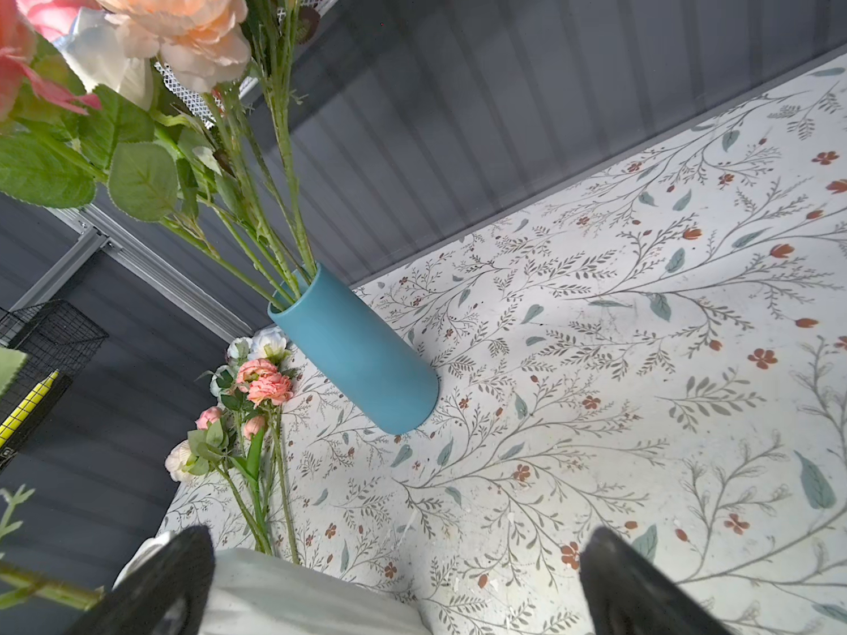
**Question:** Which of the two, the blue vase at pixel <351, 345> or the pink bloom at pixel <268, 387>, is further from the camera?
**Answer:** Of the two, the blue vase at pixel <351, 345> and the pink bloom at pixel <268, 387>, the farther is the pink bloom.

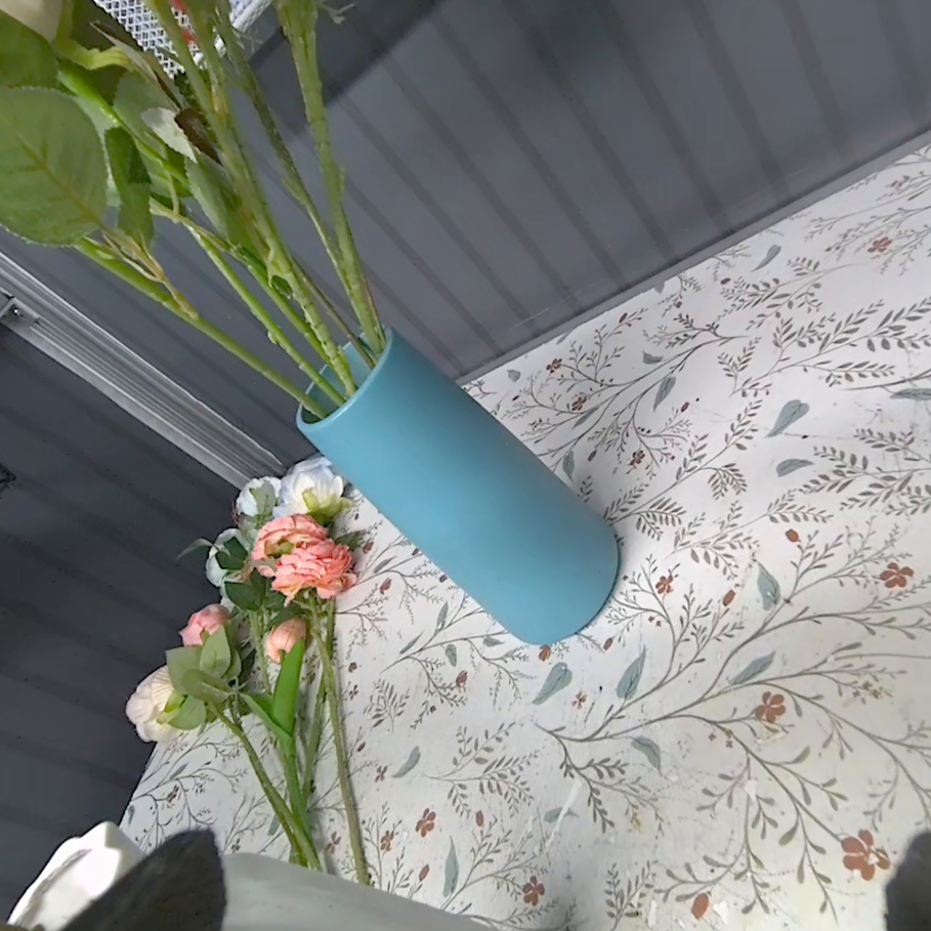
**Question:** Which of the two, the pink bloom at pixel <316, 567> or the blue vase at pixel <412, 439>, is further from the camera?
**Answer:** Of the two, the pink bloom at pixel <316, 567> and the blue vase at pixel <412, 439>, the farther is the pink bloom.

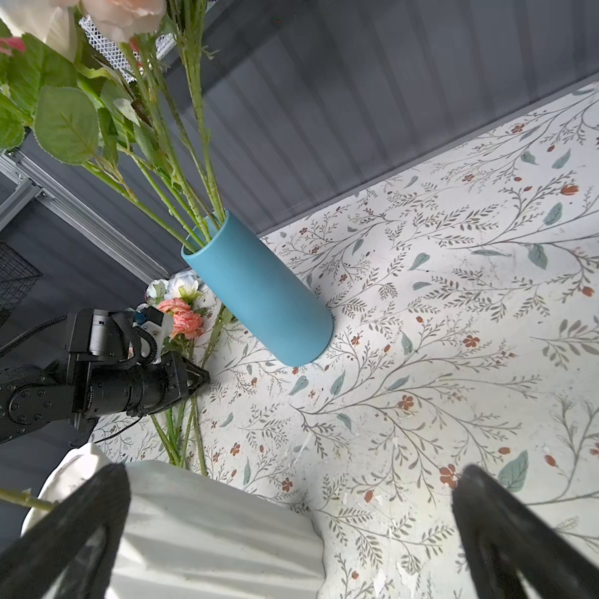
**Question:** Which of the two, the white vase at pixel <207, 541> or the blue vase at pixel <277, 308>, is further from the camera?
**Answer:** Of the two, the white vase at pixel <207, 541> and the blue vase at pixel <277, 308>, the farther is the blue vase.

